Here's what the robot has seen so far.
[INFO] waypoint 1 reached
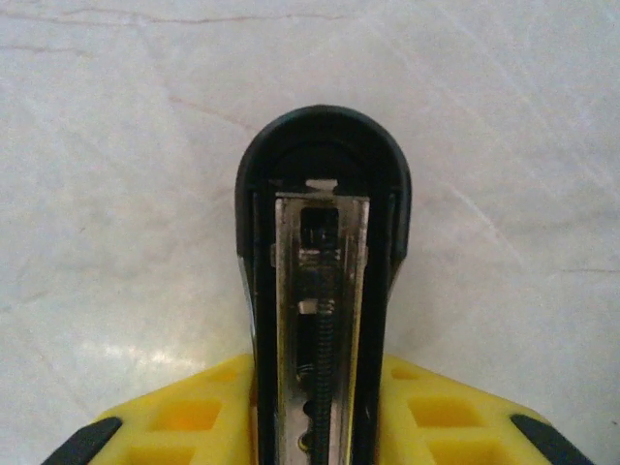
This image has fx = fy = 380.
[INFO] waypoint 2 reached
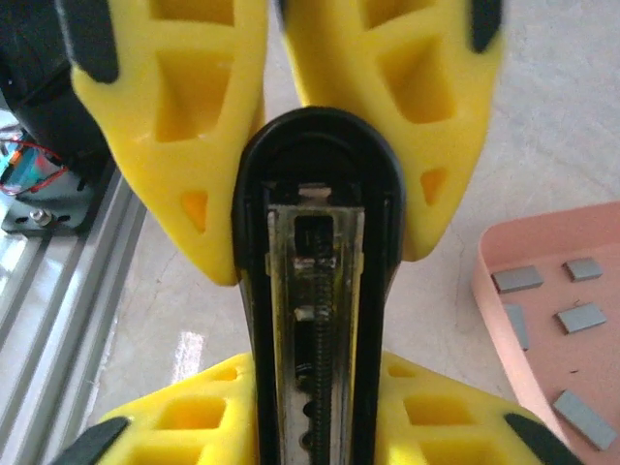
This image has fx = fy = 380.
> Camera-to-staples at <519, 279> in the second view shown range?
approximately 9.4 inches
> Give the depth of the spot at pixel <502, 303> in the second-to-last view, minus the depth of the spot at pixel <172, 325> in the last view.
-6.1 inches
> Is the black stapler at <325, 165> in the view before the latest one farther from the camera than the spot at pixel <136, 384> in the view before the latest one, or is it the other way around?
the spot at pixel <136, 384> in the view before the latest one
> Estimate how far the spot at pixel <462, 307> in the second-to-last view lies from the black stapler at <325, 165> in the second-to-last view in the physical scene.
approximately 2.1 inches
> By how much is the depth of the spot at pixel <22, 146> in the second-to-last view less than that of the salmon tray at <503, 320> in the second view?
4.3 inches
